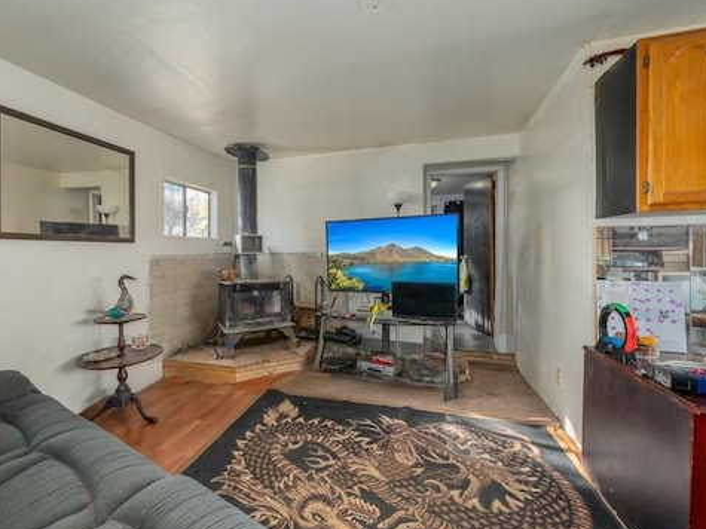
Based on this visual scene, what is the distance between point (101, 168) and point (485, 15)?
107 inches

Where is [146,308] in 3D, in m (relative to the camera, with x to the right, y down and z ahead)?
(-1.91, 0.40, 2.90)

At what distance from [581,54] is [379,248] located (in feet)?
6.71

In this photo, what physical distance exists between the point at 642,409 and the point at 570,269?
0.96 m

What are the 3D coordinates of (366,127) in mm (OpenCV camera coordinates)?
(88, -1307, 3278)

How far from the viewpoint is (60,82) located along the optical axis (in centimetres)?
206

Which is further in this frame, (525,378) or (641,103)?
(525,378)

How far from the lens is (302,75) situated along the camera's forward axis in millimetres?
2187

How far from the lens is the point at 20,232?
185 cm

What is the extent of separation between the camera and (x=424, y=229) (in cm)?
339

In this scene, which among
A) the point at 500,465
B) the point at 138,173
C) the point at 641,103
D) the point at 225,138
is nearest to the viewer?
the point at 641,103

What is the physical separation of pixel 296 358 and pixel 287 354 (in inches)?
4.2

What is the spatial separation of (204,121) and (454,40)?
6.78 feet

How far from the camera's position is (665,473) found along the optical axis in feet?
4.60

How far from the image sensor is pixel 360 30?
5.79 ft

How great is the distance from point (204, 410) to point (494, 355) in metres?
2.94

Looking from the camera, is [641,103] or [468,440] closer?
[641,103]

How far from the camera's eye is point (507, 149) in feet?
12.3

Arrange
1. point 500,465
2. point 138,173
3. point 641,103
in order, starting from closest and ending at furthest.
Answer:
point 641,103, point 500,465, point 138,173

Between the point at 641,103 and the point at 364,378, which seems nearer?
the point at 641,103

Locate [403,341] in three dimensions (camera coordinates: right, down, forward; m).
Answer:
(0.53, 0.87, 4.07)

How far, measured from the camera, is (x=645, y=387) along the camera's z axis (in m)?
1.51

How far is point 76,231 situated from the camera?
7.23ft
